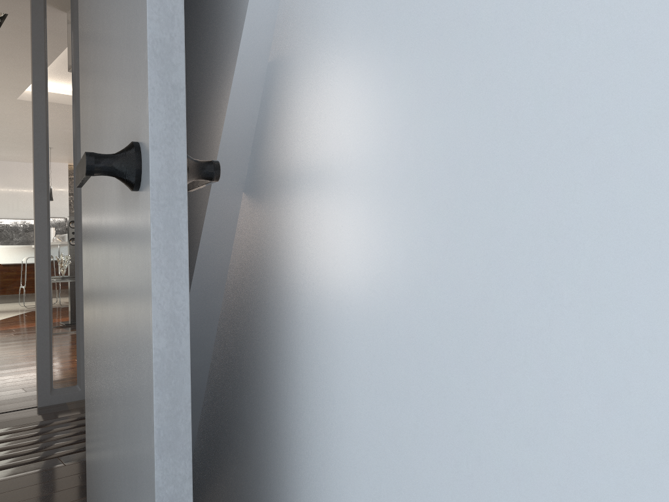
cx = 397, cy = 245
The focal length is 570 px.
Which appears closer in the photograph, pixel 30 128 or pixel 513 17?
pixel 513 17

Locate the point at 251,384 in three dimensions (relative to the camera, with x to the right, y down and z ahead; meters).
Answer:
(-0.23, 0.22, 0.91)

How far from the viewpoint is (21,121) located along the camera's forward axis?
7170mm

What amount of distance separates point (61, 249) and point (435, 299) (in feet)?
11.3

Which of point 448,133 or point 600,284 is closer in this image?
point 600,284

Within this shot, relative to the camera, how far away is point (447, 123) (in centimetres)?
47

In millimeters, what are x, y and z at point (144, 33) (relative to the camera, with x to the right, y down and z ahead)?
(-286, -240, 650)

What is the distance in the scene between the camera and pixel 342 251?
63 cm

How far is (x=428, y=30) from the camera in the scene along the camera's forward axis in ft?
1.61

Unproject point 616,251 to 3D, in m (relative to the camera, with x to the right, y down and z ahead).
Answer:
(0.13, 0.00, 0.34)

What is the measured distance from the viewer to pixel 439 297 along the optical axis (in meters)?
0.48

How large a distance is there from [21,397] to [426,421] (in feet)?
12.4

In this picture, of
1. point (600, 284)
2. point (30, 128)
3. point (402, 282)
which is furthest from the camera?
point (30, 128)

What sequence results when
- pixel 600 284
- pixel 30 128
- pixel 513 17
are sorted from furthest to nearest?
pixel 30 128
pixel 513 17
pixel 600 284

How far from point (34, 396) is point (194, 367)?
3.04m

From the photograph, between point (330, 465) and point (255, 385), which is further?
point (255, 385)

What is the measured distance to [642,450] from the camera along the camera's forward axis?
323mm

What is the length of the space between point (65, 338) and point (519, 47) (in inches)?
142

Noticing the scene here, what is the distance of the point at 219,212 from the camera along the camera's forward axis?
92 cm

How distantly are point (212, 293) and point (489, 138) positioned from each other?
0.73 m

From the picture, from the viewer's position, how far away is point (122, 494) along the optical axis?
0.87m

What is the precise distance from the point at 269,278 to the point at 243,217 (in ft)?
0.49

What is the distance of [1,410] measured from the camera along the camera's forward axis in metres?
3.15
